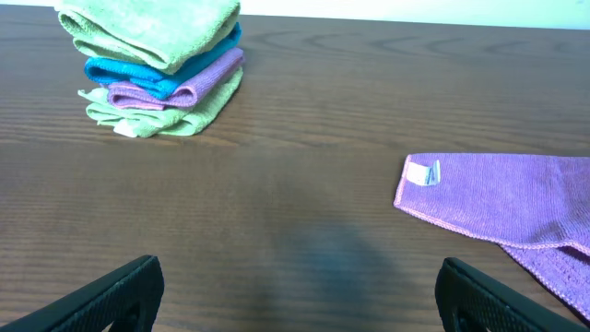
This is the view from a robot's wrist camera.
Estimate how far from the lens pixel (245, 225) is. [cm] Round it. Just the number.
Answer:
25
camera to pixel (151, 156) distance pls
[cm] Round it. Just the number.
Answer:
30
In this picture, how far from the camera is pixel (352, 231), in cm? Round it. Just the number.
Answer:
25
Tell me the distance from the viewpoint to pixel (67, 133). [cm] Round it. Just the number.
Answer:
31
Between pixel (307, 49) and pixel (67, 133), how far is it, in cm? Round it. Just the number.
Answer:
34
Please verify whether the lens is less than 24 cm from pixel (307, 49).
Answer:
no
